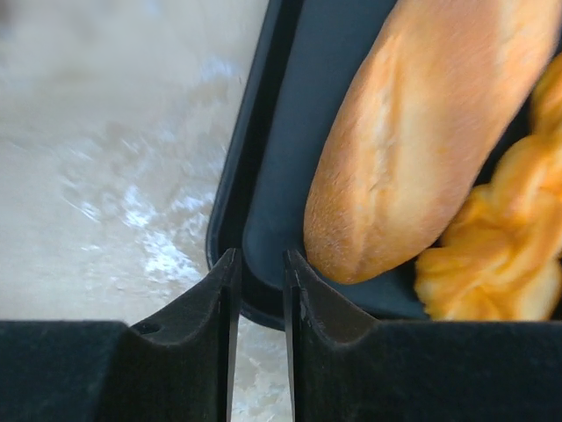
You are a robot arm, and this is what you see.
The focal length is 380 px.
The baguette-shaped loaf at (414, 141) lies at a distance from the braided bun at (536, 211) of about 0.065 m.
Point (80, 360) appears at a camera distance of 0.032 m.
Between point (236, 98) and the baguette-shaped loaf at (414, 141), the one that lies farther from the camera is point (236, 98).
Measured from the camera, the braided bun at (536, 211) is 0.167 m away.
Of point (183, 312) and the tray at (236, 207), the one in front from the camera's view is point (183, 312).
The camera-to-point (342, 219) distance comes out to 0.157 m.
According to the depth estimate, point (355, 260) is 0.162 m from the camera.
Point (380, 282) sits 0.193 m from the camera.
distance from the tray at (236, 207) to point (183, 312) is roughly 0.114 m
